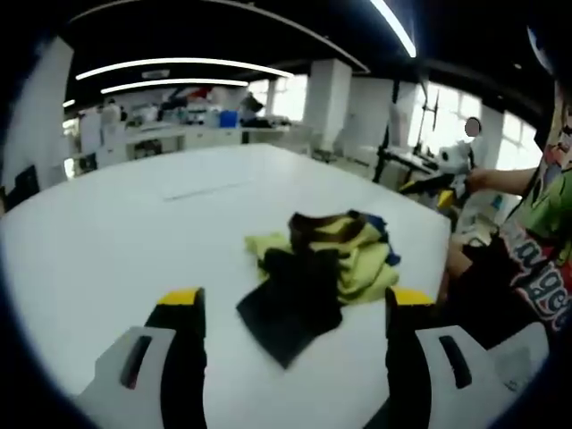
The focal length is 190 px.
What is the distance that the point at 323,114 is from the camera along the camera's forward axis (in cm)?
382.4

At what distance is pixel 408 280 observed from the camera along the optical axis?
272 mm

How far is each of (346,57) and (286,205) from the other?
14.881 feet

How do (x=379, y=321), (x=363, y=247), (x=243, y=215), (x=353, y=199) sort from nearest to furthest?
1. (x=379, y=321)
2. (x=363, y=247)
3. (x=243, y=215)
4. (x=353, y=199)

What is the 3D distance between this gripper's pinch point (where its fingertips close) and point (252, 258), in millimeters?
178

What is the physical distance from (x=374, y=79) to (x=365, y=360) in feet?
17.399

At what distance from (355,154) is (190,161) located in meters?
3.811

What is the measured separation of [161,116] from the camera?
157.82 inches

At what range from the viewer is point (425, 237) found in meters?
0.407

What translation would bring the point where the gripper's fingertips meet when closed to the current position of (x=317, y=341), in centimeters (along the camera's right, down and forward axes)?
(2.9, 9.9, 5.2)

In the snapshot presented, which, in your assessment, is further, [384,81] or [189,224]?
[384,81]

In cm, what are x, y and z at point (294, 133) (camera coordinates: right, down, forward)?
(0.8, -109.3, 258.6)

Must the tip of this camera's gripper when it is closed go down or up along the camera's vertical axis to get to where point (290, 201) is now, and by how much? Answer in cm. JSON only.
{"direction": "up", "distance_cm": 7.2}

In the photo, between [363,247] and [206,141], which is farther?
[206,141]

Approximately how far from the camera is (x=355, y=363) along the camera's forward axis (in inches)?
5.91

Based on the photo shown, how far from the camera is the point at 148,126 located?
3420 mm

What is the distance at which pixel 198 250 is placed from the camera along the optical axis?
28.2 centimetres

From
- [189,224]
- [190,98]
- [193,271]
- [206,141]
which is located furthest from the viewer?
[190,98]

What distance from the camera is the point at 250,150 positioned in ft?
3.330

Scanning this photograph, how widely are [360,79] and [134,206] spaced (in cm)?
533.0

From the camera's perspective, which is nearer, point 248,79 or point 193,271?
point 193,271

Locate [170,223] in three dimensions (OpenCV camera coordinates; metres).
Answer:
(-0.254, 0.029, 0.330)

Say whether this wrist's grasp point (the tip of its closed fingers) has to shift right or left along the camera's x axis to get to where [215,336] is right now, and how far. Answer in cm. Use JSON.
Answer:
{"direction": "left", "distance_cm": 8.4}

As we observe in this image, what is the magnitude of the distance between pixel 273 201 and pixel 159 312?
1.368 ft

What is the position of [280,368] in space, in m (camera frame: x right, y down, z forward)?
(-0.014, 0.161, 0.142)

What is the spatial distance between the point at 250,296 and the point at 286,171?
57.7 cm

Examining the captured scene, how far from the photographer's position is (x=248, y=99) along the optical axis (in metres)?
4.030
